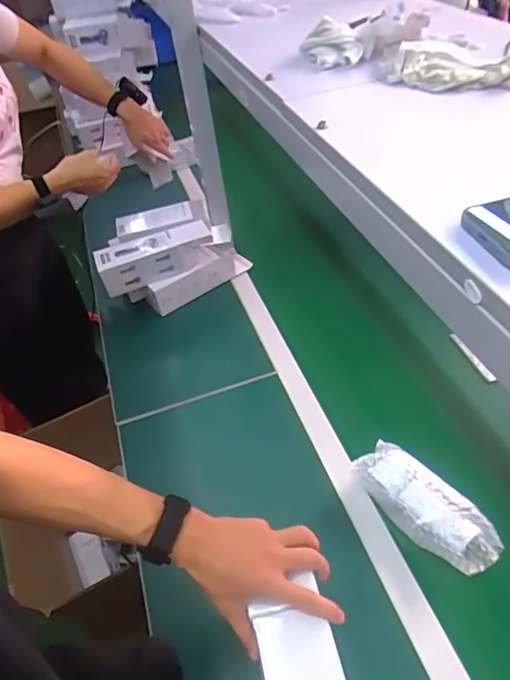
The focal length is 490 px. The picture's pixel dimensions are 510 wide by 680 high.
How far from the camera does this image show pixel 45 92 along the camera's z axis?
2.247 meters

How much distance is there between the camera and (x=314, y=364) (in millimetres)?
1275

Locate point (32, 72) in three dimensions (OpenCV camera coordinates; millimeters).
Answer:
(-996, -1197, 2205)

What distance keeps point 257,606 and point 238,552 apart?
0.059 meters

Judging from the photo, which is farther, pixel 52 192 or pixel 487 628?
pixel 52 192

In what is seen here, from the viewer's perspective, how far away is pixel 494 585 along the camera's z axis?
0.725 metres

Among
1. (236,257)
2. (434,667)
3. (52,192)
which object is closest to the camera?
(434,667)

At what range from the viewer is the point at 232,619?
1.556 feet

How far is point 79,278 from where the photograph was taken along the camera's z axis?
1.441m

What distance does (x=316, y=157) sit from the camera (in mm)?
515

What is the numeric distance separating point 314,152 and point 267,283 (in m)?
1.009

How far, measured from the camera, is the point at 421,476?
674mm

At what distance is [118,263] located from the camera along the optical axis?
0.963 metres

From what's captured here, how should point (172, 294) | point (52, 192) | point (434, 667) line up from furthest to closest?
point (172, 294), point (52, 192), point (434, 667)

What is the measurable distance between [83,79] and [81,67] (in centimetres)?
2.6

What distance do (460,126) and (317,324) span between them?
68.4cm

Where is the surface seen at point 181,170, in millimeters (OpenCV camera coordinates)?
(-227, -521, 1517)

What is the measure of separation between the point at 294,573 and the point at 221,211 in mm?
803

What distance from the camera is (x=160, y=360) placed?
995mm

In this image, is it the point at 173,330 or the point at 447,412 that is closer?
the point at 447,412

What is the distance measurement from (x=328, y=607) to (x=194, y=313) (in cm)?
68.7

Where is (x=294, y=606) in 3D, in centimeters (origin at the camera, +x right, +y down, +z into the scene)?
(3.7, 25.0, 46.4)

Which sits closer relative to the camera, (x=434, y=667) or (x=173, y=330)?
(x=434, y=667)
